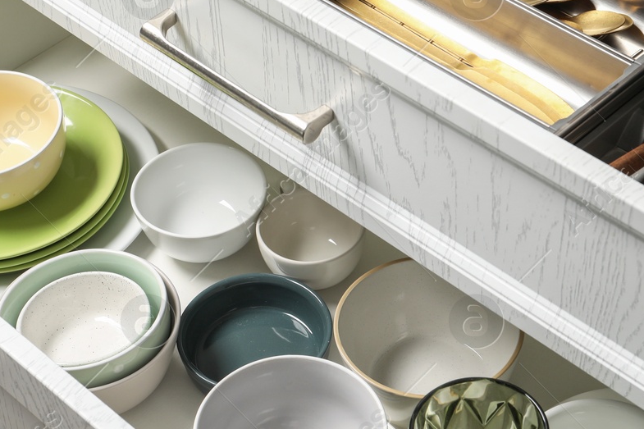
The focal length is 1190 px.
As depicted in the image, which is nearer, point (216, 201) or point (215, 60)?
point (215, 60)

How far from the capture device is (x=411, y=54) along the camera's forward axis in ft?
2.43

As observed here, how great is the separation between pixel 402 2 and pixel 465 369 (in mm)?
325

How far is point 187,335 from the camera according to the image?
1038mm

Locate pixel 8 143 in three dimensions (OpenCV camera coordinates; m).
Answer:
(-0.31, -0.07, 1.18)

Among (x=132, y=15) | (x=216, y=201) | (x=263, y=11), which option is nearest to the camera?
(x=263, y=11)

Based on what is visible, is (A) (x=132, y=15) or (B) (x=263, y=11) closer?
(B) (x=263, y=11)

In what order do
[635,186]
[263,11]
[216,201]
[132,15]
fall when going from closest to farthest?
[635,186], [263,11], [132,15], [216,201]

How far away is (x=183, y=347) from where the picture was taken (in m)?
1.01

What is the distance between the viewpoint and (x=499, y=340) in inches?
40.6

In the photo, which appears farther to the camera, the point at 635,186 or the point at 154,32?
the point at 154,32

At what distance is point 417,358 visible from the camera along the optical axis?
1062 millimetres

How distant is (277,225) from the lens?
44.9 inches

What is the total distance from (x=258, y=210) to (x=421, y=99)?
410 mm

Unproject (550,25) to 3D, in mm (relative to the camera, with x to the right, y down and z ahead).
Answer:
(168, -140, 868)

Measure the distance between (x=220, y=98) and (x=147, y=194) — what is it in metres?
0.24

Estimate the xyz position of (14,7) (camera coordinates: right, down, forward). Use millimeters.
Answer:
(-323, -217, 1232)

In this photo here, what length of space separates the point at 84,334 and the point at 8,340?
243 mm

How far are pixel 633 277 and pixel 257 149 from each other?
0.34m

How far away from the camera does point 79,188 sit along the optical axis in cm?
115

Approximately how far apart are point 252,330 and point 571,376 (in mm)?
282

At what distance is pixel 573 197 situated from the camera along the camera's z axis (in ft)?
2.26

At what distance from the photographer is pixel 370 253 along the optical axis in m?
1.14
